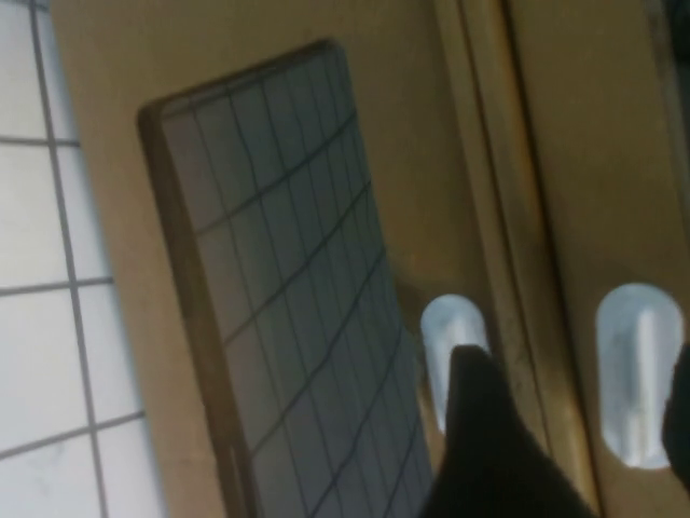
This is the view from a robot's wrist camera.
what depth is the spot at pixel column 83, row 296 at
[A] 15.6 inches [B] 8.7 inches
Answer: B
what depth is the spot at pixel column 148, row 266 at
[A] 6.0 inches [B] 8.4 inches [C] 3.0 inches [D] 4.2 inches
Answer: B
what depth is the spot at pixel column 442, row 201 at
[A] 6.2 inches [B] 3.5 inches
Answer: A
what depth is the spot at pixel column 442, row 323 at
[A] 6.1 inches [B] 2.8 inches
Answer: A
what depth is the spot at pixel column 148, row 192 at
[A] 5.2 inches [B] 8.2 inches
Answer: B
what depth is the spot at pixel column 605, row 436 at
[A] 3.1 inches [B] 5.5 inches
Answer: B
